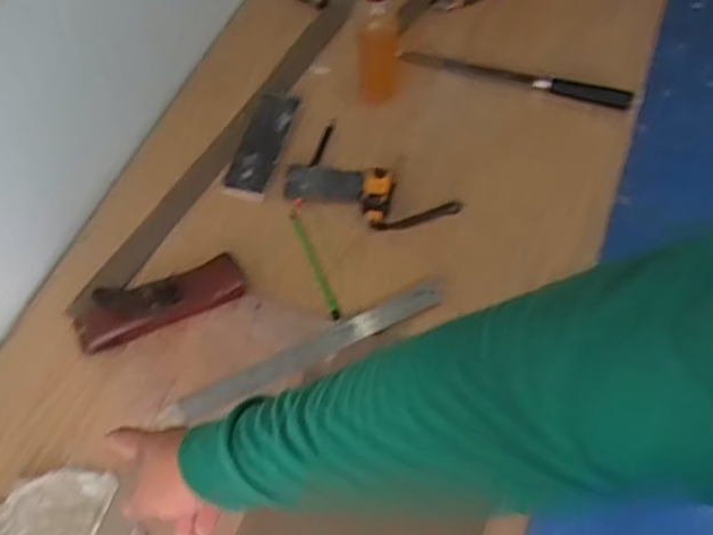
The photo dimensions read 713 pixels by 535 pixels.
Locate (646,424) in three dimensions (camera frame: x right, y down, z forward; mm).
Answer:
(107, 58, 285)

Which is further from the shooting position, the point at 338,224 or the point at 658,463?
the point at 338,224

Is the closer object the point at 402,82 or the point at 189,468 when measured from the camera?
the point at 189,468

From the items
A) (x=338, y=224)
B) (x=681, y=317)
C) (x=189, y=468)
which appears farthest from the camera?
(x=338, y=224)

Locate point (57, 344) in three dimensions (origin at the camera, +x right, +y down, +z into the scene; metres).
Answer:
(-0.354, 0.091, 0.873)

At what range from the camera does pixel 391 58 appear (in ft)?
3.25

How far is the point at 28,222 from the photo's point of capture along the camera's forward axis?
2.908 feet

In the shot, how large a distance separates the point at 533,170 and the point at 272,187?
0.34 m

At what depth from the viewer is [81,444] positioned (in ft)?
2.63

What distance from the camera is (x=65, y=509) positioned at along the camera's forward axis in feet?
2.38

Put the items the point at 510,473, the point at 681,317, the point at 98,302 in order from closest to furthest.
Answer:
the point at 681,317, the point at 510,473, the point at 98,302

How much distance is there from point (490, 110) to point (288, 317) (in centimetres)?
40.5

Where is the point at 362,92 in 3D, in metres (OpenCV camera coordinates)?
(0.007, -0.231, 0.996)

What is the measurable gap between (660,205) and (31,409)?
1354 mm

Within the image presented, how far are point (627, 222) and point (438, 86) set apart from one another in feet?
2.78

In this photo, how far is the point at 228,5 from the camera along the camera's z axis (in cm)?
99.0

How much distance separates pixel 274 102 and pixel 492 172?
30.2 cm

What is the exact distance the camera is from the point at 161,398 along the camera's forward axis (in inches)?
31.67

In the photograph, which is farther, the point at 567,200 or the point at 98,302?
the point at 567,200

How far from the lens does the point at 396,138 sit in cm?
100.9

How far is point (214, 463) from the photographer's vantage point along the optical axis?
1.603 ft

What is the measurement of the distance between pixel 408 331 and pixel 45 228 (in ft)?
1.48

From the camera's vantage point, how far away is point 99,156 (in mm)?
912
